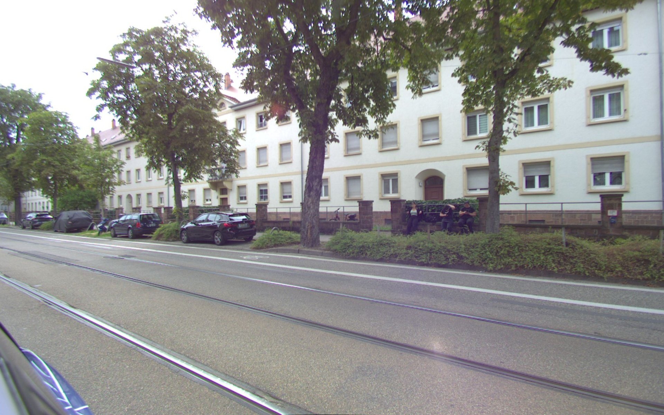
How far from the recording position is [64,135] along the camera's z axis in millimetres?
30600

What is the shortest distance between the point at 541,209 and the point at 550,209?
0.37 m

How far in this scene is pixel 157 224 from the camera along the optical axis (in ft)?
66.4

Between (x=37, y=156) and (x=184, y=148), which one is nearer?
(x=184, y=148)

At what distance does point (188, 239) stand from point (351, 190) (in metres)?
11.3

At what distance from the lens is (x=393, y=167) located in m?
21.6

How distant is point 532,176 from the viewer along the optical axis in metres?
17.5

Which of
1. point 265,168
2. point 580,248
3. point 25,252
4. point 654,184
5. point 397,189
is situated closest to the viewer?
point 580,248

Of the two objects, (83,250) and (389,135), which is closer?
(83,250)

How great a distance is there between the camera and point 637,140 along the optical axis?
14.7m

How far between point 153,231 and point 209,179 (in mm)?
13016

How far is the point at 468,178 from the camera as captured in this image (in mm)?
19042

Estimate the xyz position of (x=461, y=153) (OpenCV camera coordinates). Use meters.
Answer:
(7.43, -2.86, 19.08)

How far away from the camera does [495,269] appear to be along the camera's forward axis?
25.9 feet

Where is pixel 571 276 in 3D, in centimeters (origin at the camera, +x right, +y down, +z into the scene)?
(503, 141, 711)

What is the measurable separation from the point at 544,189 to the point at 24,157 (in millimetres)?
40099

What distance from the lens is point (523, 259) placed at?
777cm

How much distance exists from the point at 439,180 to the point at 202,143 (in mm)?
15297

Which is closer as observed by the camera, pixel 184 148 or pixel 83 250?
pixel 83 250

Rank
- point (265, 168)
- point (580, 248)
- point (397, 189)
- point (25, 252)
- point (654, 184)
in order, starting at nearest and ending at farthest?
point (580, 248) → point (25, 252) → point (654, 184) → point (397, 189) → point (265, 168)

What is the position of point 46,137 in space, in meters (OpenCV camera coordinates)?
(-24.13, -5.71, 29.65)

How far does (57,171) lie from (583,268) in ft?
119

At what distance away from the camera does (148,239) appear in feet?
62.2
